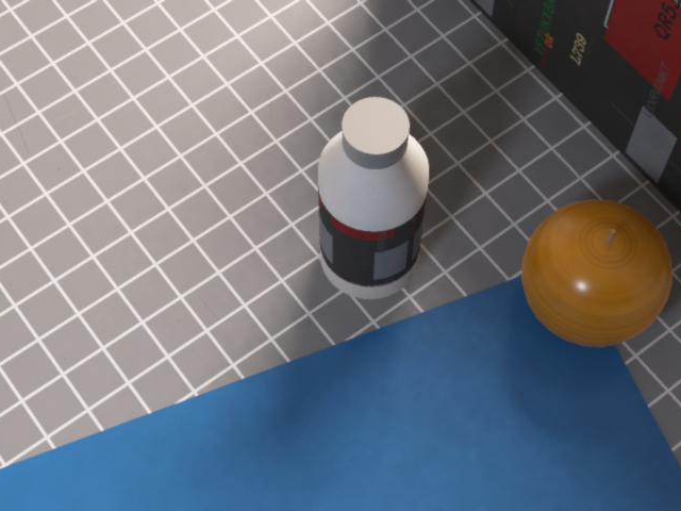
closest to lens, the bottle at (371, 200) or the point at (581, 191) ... The bottle at (371, 200)
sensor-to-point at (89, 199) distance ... 70.0 cm
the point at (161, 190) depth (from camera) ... 70.3 cm
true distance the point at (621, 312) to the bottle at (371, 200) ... 13.1 cm
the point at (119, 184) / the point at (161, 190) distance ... 2.3 cm
